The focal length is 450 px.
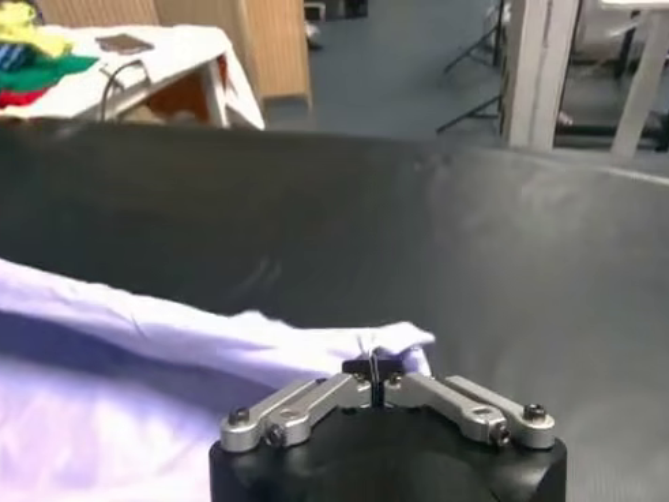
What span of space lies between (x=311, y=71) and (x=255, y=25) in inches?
39.91

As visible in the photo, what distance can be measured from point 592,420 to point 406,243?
0.205 m

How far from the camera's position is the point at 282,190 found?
50.1 cm

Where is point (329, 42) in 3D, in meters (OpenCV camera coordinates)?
(-0.044, -1.785, 3.877)

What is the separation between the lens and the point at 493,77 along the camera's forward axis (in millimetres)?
2918

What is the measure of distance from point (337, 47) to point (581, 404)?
12.842 feet

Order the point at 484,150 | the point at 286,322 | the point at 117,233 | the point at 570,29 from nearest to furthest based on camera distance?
the point at 286,322, the point at 117,233, the point at 484,150, the point at 570,29

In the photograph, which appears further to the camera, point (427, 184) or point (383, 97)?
point (383, 97)

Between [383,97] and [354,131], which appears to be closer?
[354,131]

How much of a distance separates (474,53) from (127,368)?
3.573m

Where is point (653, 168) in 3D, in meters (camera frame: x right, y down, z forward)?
(0.340, -0.088, 0.463)

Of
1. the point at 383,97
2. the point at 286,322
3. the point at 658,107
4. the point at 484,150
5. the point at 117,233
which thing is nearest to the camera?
the point at 286,322

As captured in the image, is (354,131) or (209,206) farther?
(354,131)

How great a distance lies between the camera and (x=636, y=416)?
0.261 m

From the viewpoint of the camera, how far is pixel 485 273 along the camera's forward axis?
370mm

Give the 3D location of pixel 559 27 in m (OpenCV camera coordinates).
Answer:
(0.522, -0.516, 1.021)

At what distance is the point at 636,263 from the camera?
0.359 meters

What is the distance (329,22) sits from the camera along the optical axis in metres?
4.426

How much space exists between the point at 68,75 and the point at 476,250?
2.954 feet

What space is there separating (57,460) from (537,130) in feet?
4.035

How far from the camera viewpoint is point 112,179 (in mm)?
564

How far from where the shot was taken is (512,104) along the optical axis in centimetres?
117.1

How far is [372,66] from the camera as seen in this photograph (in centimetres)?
330.4
